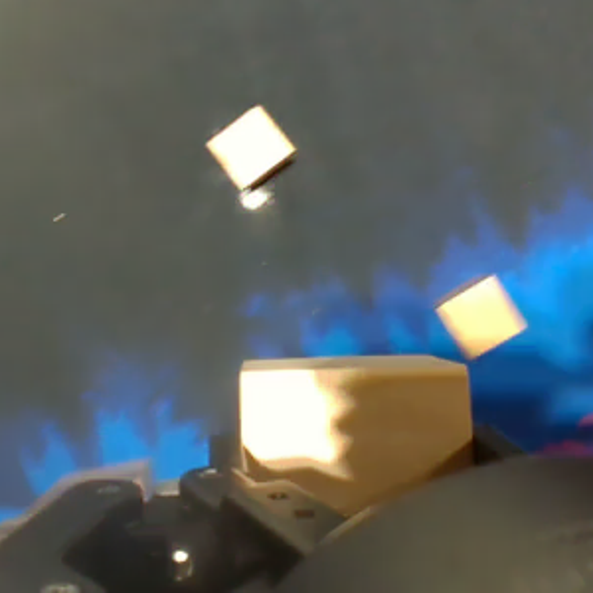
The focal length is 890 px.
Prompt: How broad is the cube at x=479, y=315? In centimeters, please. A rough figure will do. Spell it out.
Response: three centimetres

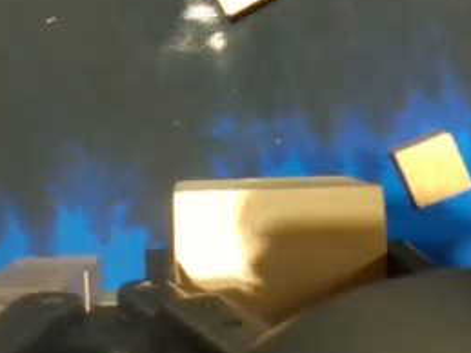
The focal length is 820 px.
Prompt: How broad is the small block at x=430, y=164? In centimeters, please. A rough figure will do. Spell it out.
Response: three centimetres

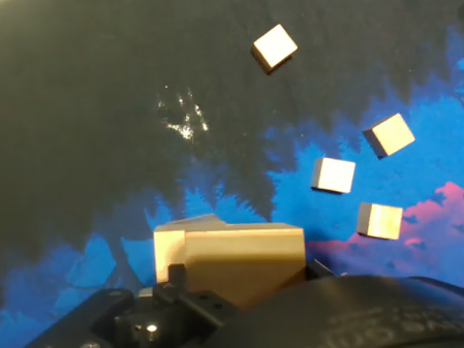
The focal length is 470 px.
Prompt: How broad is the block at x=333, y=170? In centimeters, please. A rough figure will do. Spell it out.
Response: four centimetres

